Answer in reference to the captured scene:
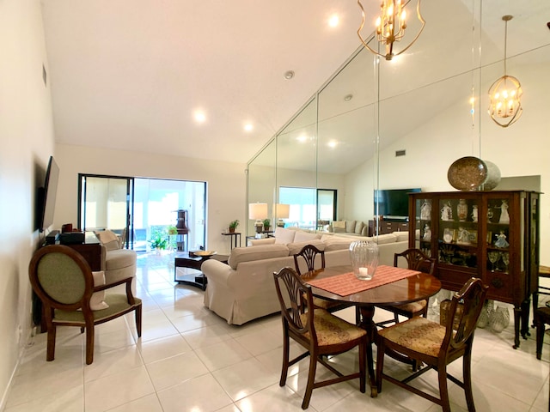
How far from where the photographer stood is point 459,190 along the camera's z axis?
326 cm

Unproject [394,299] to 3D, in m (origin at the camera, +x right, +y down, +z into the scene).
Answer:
(0.80, 0.63, 1.77)

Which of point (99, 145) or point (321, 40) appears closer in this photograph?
point (321, 40)

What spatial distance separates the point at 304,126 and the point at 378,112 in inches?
65.7

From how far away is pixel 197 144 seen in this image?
20.5 ft

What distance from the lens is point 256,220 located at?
7301 millimetres

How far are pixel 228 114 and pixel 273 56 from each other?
62.7 inches

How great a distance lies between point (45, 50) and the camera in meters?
3.31

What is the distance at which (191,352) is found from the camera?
2443 millimetres

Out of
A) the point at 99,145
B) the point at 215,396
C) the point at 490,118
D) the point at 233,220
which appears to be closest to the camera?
the point at 215,396

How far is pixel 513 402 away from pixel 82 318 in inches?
133

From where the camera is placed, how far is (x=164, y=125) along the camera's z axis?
5359 mm

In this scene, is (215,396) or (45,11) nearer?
(215,396)

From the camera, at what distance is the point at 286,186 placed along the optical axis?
22.9 feet

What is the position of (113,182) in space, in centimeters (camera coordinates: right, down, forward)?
(-363, -53, 600)

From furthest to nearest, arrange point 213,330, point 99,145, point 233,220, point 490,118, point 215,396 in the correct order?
point 233,220, point 99,145, point 490,118, point 213,330, point 215,396

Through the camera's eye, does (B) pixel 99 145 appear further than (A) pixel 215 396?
Yes

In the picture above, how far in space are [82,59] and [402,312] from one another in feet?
16.3

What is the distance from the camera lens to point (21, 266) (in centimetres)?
231

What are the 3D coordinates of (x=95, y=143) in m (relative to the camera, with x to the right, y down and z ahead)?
(-3.74, -1.30, 5.56)

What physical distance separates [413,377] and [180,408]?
63.1 inches

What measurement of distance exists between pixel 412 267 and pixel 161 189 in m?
7.76

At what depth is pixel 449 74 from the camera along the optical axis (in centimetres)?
423
